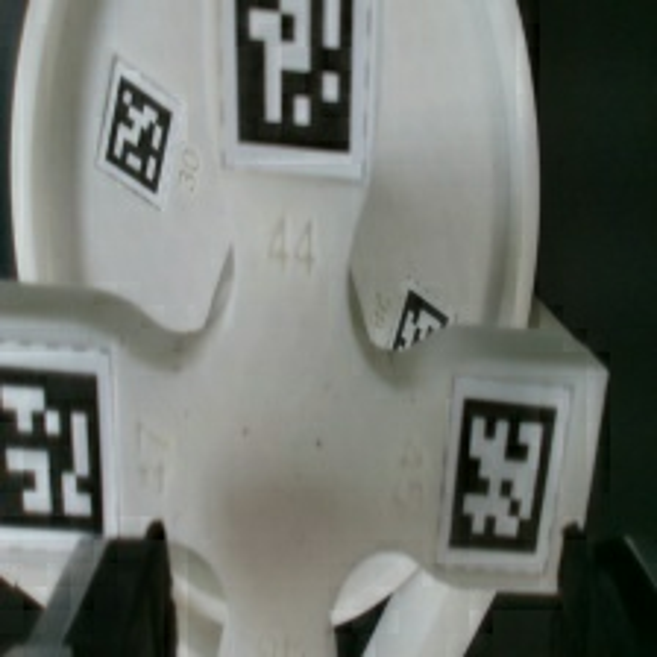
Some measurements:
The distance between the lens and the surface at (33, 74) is 16.5 centimetres.
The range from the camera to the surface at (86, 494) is 9.0 centimetres.
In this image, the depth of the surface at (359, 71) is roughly 8.0 centimetres.
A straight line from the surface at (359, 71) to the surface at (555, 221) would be 15.8 centimetres long.
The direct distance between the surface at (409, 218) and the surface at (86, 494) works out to 14.1 centimetres.
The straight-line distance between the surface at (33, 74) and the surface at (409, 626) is 20.0 centimetres.
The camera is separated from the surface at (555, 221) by 20.6 centimetres.
